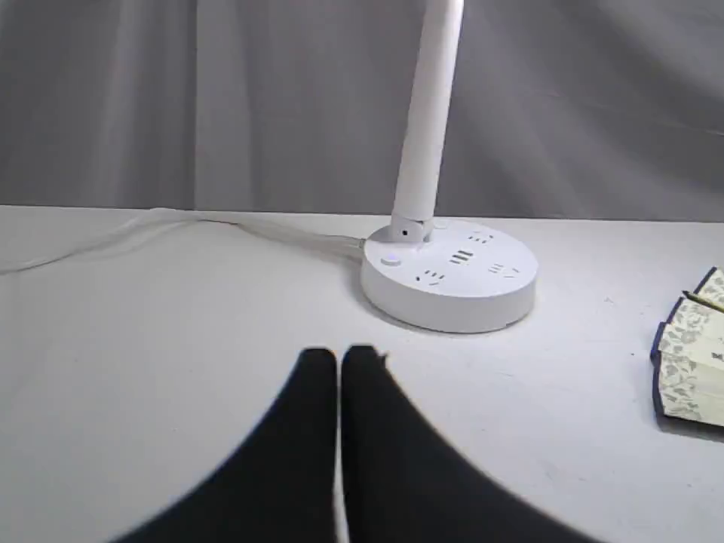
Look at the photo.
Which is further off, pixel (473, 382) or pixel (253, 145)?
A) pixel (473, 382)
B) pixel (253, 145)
B)
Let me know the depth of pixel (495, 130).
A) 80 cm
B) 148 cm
B)
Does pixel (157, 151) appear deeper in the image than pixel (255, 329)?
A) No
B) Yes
B)
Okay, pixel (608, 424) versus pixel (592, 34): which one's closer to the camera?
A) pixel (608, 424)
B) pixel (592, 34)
A)
